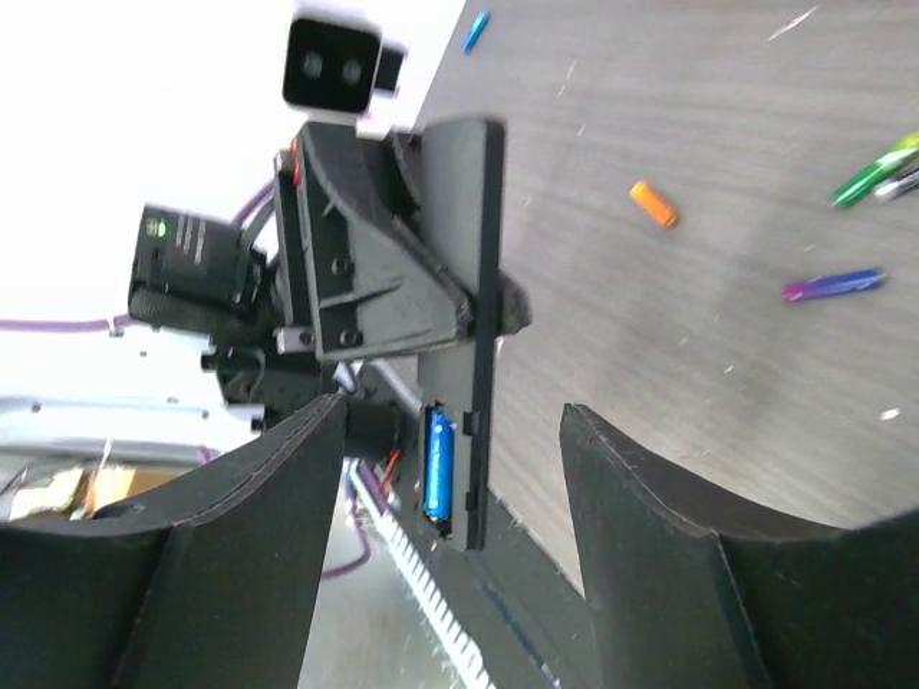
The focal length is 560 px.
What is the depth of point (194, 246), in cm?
28.0
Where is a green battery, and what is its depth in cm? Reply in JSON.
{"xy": [859, 183], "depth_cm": 28.0}
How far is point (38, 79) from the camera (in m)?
0.539
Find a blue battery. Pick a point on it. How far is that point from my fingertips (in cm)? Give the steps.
Where the fingertips would meet: at (451, 412), depth ≈ 14.9 cm
Blue battery: at (438, 462), depth ≈ 20.4 cm
Ahead = object depth - fingertip depth = 20.4 - 14.9 = 5.5 cm
Right of the fingertips ≈ -0.6 cm
Down from the fingertips ≈ 2.5 cm
Straight-line distance = √(ahead² + right² + down²) = √(5.5² + (-0.6)² + 2.5²) = 6.1 cm
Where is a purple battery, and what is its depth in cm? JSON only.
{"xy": [830, 286], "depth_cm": 28.1}
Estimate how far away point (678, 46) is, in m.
0.397
